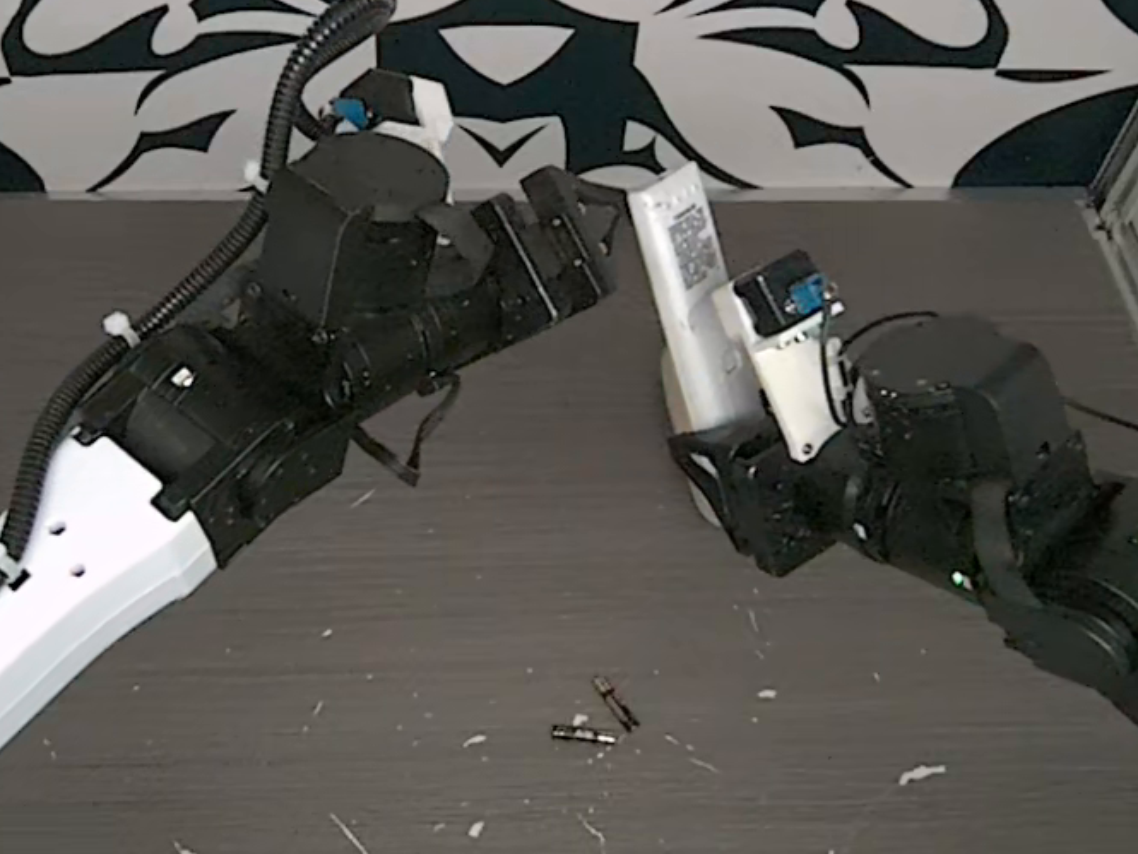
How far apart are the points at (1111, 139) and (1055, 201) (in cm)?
7.4
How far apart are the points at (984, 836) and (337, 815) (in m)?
0.430
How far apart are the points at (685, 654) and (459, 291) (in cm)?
46.8
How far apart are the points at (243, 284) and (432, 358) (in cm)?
9.5
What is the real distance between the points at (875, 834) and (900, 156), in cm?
65.0
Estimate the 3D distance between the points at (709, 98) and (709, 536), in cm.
42.5
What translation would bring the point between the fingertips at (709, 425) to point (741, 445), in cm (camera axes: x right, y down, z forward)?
-0.3, 0.3, -9.1
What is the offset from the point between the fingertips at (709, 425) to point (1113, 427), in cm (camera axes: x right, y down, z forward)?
16.2, -0.8, -11.8
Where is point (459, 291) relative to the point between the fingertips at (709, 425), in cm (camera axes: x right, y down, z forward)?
-13.9, -7.0, -12.9
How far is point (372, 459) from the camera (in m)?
0.571
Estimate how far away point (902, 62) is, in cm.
117.1
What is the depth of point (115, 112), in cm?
119.9
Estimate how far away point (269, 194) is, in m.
0.492
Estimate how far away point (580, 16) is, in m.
1.143
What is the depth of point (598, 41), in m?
1.154
